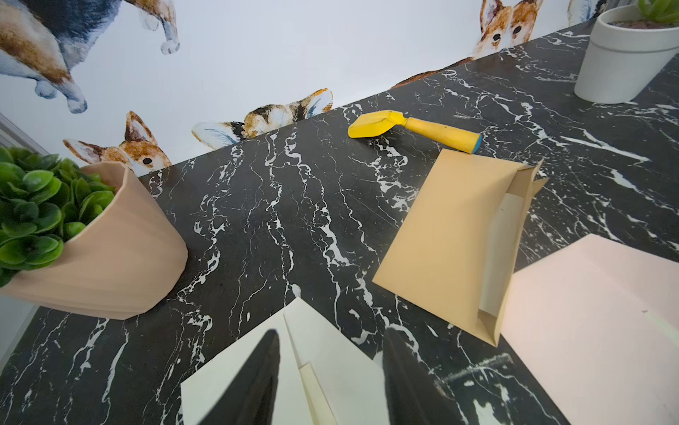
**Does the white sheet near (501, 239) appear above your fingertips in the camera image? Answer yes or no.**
Yes.

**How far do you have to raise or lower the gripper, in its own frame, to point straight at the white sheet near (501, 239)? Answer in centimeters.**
It's 4.6 cm down in the gripper's frame.

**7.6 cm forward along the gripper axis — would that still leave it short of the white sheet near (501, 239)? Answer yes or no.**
Yes

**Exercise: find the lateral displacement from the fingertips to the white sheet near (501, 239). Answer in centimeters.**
Estimate: 17.0 cm to the right.

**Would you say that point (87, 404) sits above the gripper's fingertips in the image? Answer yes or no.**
No.

